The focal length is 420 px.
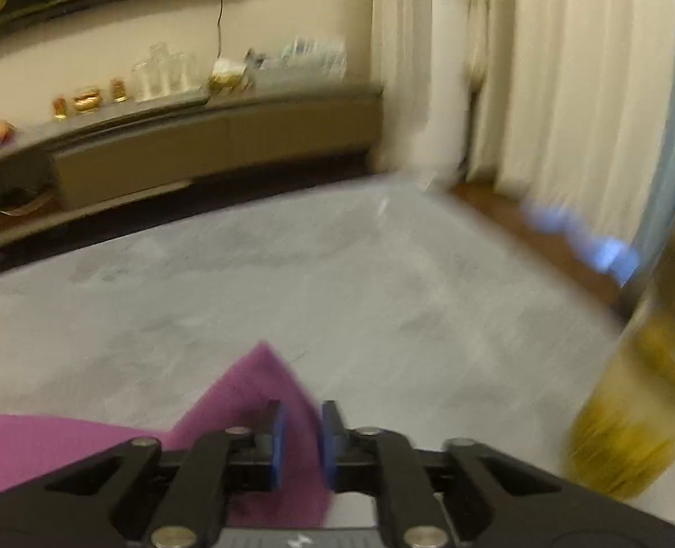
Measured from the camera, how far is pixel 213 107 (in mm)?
1309

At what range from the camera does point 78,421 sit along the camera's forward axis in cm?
19.3

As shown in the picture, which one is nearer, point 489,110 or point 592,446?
point 592,446

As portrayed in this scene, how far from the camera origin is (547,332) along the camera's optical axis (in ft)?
1.108

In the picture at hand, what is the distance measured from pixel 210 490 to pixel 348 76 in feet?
6.459

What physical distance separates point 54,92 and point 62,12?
0.327 meters

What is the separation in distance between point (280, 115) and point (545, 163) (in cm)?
103.3

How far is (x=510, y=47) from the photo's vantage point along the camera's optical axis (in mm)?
1514

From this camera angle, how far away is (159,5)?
1286 millimetres

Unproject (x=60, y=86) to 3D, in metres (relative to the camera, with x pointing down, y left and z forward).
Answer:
(-0.754, 1.025, 1.257)

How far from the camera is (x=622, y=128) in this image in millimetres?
1204

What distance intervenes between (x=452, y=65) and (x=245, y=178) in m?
0.925

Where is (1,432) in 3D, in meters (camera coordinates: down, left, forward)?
(0.087, 0.190, 0.173)

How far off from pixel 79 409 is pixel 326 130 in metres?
1.418

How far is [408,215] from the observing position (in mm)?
469

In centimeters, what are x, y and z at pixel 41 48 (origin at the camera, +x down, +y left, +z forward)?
(-89.2, 107.1, 114.2)

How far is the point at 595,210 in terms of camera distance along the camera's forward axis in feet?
4.567

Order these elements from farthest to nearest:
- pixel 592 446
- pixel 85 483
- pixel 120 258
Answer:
1. pixel 120 258
2. pixel 592 446
3. pixel 85 483

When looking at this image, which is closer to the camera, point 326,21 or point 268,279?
point 268,279

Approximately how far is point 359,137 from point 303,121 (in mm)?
244

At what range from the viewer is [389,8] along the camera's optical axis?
146.2cm

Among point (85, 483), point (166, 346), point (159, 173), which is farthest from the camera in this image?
point (159, 173)

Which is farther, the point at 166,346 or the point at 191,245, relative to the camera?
the point at 191,245
